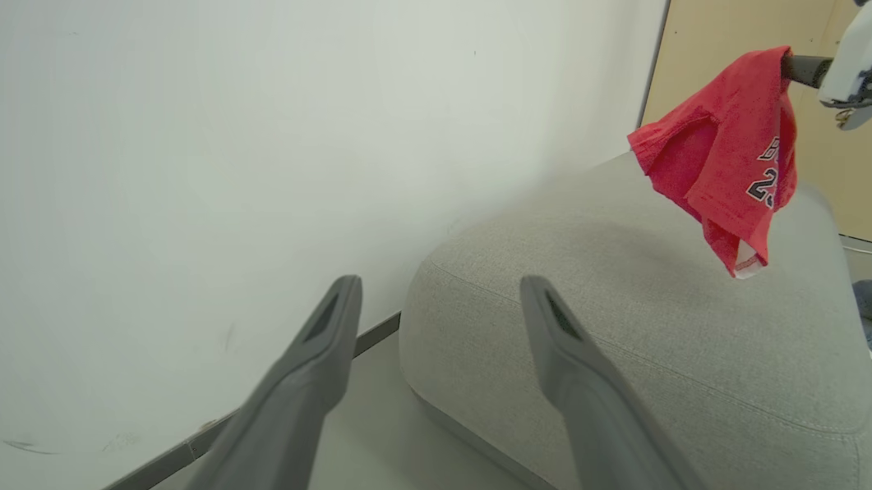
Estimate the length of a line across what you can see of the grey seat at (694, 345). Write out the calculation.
Actual size ~ 56.2 cm
Edges: (403, 311), (868, 366)
Apparent size = sqrt((868 - 403)**2 + (366 - 311)**2) = 468 px
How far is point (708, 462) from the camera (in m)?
0.378
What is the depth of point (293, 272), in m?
0.699
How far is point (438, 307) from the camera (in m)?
0.561
